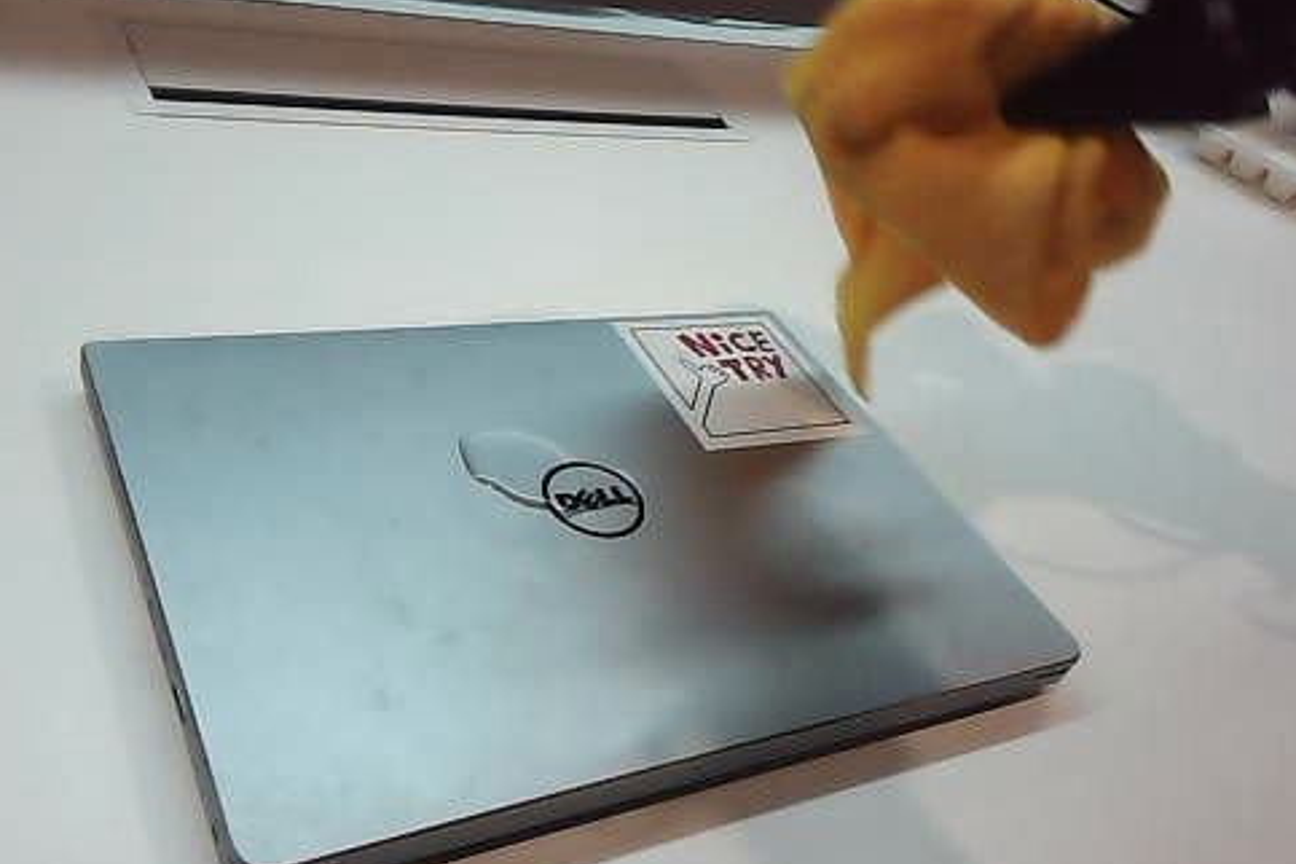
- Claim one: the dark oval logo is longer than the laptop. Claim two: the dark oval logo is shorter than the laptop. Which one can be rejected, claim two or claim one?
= claim one
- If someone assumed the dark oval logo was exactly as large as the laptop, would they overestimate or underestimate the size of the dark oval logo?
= overestimate
